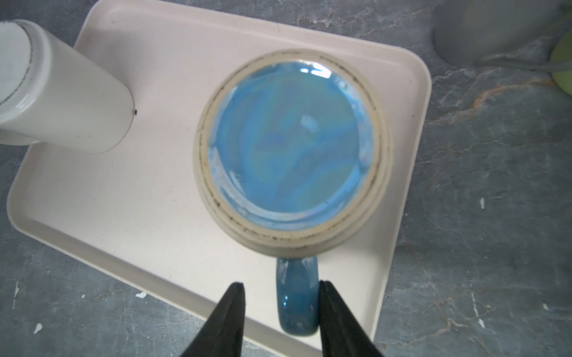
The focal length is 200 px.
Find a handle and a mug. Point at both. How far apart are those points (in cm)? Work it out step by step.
Handle: at (296, 272), depth ≈ 8.4 cm
Mug: at (66, 106), depth ≈ 16.3 cm
Offset across the image ≈ 20.4 cm
Depth offset = 16.3 - 8.4 = 7.9 cm
Straight-line distance = sqrt(offset across the image^2 + depth offset^2) = sqrt(20.4^2 + 7.9^2) = 21.9 cm
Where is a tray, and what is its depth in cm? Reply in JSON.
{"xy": [114, 207], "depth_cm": 20.9}
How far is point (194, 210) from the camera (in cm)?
19.8
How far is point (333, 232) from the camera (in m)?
0.07
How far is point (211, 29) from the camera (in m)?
0.23
